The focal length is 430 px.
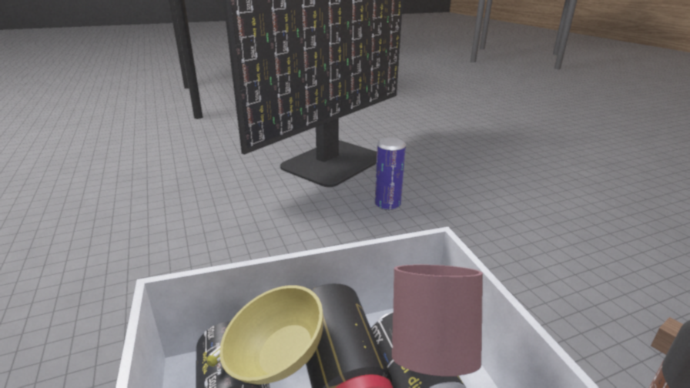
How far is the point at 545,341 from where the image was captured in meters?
0.394

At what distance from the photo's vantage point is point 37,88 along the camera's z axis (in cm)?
160.3

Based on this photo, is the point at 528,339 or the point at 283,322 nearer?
the point at 528,339

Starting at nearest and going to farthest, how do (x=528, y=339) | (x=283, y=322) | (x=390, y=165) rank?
(x=528, y=339) → (x=283, y=322) → (x=390, y=165)

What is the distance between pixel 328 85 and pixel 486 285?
590 millimetres

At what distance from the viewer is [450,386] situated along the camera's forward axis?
40.4 centimetres

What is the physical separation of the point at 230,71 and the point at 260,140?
1190mm

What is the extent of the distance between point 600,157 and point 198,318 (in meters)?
1.021

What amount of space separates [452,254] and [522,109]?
1.044 m

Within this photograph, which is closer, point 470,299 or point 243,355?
point 470,299

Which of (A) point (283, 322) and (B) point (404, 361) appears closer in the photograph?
(B) point (404, 361)

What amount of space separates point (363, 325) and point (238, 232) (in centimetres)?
38.6

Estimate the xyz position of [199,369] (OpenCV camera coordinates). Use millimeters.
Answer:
(-149, 180, 435)

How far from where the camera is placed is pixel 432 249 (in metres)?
0.563

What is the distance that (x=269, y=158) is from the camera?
3.451 ft

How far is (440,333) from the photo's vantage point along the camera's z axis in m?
0.363

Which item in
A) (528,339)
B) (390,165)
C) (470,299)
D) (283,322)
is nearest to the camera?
(470,299)

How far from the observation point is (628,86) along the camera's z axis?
1.692 meters

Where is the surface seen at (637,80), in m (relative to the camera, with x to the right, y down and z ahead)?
(1.224, -0.476, 1.783)

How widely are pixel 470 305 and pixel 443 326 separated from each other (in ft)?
0.101

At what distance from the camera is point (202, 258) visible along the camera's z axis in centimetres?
69.6

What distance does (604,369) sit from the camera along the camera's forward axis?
511 millimetres

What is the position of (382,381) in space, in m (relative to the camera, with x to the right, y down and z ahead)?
(0.035, 0.175, 0.398)
